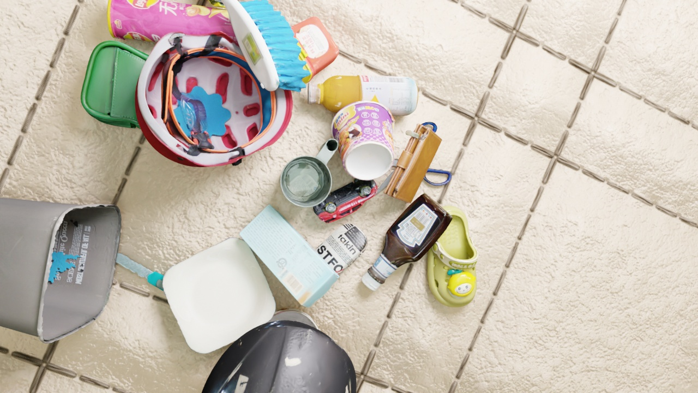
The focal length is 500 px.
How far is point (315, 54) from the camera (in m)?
0.809
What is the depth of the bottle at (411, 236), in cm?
90.1
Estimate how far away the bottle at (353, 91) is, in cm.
87.1
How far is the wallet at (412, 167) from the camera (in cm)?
86.1
